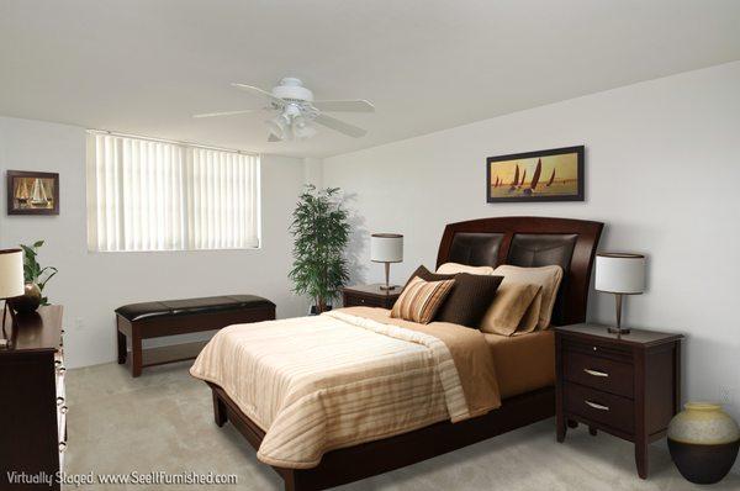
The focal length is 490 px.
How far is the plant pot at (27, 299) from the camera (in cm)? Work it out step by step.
Edges: (8, 300), (41, 300)
Actual span ≈ 19.5 cm
Apparent span = 41 - 8 = 33 px
Depth = focal length · actual span / apparent span = 490 · 19.5 / 33 = 289.5 cm
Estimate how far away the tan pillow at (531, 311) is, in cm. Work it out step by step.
Edges: (540, 286), (524, 333)
Actual span ≈ 35.3 cm
Apparent span = √((540 - 524)² + (333 - 286)²) = 50 px
Depth = focal length · actual span / apparent span = 490 · 35.3 / 50 = 345.9 cm
